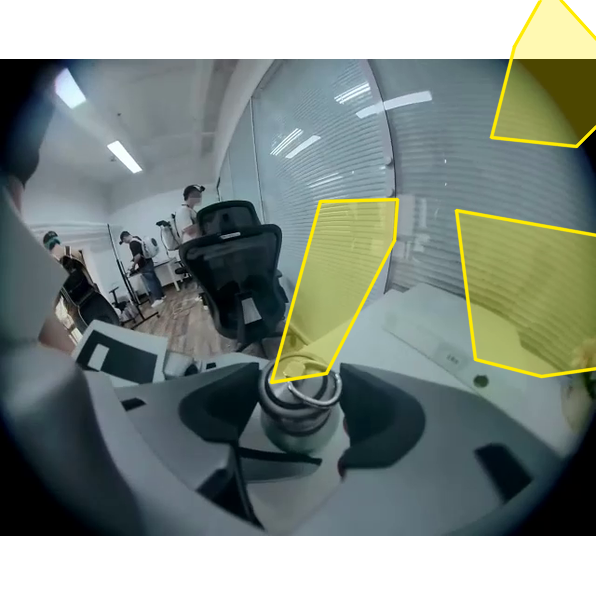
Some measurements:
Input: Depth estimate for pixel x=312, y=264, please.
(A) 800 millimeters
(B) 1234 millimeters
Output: (A) 800 millimeters
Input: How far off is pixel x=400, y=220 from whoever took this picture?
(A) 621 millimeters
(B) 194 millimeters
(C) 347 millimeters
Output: (C) 347 millimeters
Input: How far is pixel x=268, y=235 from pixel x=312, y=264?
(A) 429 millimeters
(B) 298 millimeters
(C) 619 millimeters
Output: (B) 298 millimeters
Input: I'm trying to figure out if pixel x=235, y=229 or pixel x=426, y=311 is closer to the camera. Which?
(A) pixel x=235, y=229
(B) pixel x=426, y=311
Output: (B) pixel x=426, y=311
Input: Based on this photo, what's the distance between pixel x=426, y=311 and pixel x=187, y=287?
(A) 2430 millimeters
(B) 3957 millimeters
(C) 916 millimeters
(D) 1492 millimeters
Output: (B) 3957 millimeters
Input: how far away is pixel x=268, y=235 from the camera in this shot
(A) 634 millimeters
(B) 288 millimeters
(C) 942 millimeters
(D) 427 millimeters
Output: (A) 634 millimeters
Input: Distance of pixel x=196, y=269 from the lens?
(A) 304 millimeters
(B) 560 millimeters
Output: (B) 560 millimeters
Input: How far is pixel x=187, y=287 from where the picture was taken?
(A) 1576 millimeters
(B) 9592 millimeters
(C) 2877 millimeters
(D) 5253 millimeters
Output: (C) 2877 millimeters
